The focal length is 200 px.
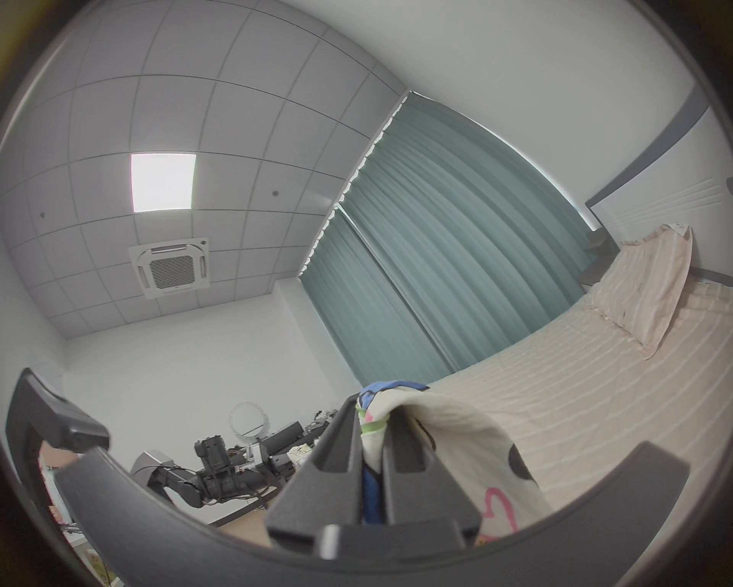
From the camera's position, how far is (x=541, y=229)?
3.952 ft

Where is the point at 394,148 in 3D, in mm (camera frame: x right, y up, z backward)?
(315, 1613, -1888)

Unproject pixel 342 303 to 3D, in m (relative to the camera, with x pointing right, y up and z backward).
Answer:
(-0.340, -0.145, -2.875)

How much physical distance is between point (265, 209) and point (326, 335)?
2.07 meters

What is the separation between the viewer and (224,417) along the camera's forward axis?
6.436 feet

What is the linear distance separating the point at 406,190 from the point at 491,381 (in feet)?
6.16

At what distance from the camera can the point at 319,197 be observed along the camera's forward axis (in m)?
2.37

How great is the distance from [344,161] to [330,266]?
1470 mm

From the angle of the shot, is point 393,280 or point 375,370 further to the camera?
point 375,370

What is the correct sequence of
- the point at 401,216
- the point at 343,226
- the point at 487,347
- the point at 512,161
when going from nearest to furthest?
the point at 512,161 → the point at 487,347 → the point at 401,216 → the point at 343,226

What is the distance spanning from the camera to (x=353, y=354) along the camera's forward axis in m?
2.92

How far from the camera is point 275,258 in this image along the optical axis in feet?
9.29

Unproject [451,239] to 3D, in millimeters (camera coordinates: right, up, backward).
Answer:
(799, 499, -1714)

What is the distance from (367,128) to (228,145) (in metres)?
1.47

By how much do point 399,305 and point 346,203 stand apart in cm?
151.2

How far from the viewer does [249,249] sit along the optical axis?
2365mm

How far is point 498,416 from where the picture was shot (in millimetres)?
648

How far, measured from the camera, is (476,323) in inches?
66.50

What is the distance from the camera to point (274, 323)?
3.18 m

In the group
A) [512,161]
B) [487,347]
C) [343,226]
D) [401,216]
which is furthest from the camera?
[343,226]

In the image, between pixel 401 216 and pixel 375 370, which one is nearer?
pixel 401 216

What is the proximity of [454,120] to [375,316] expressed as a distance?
91.87 inches

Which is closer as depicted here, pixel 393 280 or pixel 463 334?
pixel 463 334
